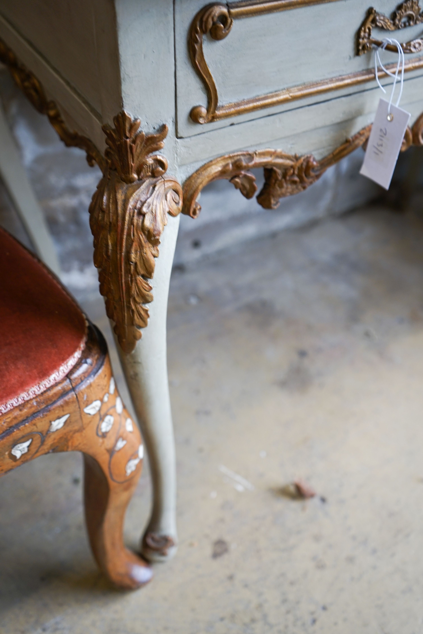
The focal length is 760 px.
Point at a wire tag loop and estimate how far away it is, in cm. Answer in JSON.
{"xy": [389, 72], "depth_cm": 78.6}
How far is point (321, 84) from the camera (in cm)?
75.6
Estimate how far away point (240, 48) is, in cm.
69.3
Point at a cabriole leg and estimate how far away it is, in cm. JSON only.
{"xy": [157, 407], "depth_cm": 84.8}
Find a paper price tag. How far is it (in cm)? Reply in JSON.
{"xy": [384, 144], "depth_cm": 80.7}
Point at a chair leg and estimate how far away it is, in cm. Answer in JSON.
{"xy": [110, 525], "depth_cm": 89.4}
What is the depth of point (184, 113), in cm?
69.8
